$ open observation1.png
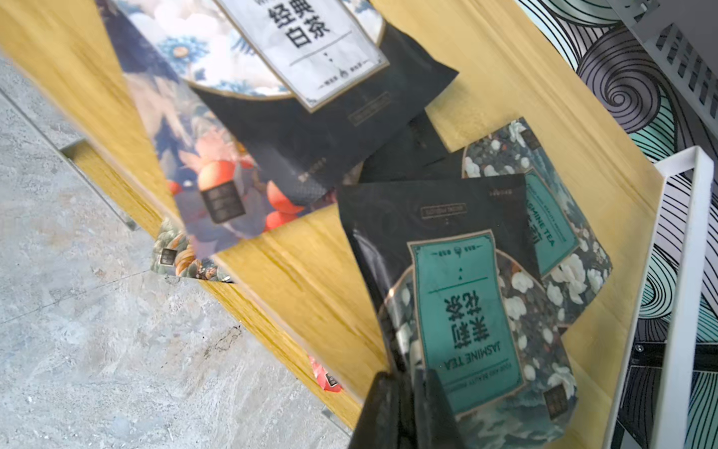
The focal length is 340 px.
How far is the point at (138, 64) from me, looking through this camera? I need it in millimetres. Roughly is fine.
97
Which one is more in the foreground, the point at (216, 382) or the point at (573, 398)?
point at (573, 398)
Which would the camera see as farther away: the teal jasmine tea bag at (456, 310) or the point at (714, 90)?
point at (714, 90)
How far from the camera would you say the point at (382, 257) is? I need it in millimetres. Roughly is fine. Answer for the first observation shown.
108
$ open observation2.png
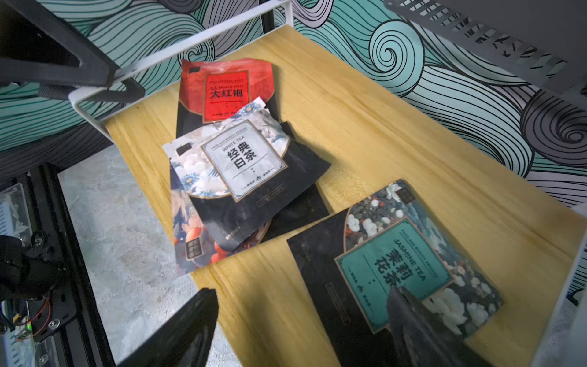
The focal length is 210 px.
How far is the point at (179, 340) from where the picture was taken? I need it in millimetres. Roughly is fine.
74
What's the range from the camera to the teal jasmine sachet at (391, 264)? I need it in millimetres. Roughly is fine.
115
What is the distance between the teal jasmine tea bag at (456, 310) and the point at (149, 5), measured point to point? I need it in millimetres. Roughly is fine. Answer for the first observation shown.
125
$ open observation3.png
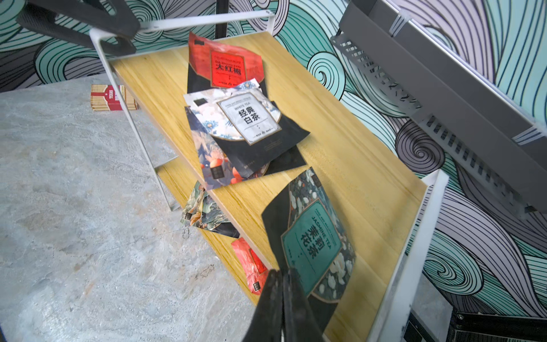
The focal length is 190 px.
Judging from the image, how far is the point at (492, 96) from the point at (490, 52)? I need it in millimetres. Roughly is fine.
72
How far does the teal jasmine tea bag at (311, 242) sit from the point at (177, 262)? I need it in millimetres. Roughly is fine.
380
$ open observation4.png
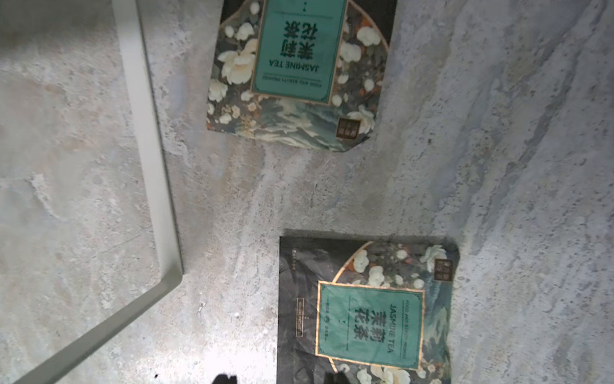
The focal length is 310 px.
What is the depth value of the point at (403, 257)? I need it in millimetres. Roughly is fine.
156
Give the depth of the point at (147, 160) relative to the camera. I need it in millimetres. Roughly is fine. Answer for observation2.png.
149
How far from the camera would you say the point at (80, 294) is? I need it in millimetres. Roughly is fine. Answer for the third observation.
329
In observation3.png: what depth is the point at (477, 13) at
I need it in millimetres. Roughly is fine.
312
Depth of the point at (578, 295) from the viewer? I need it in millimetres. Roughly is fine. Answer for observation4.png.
160
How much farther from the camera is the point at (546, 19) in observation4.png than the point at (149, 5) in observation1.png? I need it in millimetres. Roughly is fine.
52
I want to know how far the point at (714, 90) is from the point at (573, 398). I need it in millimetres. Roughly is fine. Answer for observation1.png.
291
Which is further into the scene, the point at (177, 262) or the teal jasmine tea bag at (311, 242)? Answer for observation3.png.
point at (177, 262)
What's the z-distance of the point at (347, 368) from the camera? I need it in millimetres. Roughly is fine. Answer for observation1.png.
105
